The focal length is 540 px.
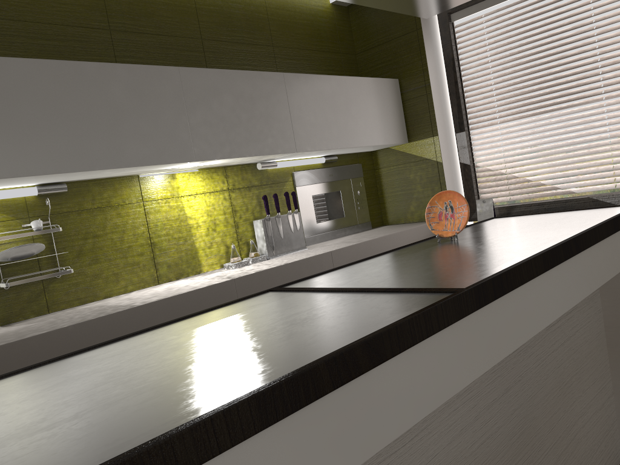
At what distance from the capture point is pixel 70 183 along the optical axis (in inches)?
93.5

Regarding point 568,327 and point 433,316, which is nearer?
point 433,316

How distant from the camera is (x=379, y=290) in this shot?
132 centimetres

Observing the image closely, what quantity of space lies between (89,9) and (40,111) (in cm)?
77

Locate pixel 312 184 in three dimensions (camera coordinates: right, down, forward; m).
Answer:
(0.01, -0.30, 3.41)

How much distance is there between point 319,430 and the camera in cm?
83

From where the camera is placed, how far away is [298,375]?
80 cm

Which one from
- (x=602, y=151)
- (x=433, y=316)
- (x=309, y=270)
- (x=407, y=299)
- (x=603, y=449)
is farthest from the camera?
(x=602, y=151)

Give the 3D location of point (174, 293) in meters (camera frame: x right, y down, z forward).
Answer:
(-0.57, 0.25, 2.24)

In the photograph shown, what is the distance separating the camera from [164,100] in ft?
7.73

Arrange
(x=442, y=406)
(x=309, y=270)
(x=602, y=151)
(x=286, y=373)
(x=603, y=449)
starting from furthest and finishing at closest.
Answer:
(x=602, y=151) → (x=309, y=270) → (x=603, y=449) → (x=442, y=406) → (x=286, y=373)

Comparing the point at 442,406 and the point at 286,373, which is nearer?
the point at 286,373

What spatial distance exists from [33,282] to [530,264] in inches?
75.9

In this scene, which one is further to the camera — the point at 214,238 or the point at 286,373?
the point at 214,238

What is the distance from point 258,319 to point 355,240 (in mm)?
1984

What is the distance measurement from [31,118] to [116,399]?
1501 millimetres

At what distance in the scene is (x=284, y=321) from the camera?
1177 mm

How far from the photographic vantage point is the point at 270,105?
2.79 m

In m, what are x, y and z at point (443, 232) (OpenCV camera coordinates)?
(0.51, 0.00, 2.06)

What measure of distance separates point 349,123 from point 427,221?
1283 mm

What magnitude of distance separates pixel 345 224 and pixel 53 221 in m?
1.87

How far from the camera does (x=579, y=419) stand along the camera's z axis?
2.08 m

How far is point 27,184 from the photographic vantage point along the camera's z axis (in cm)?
219
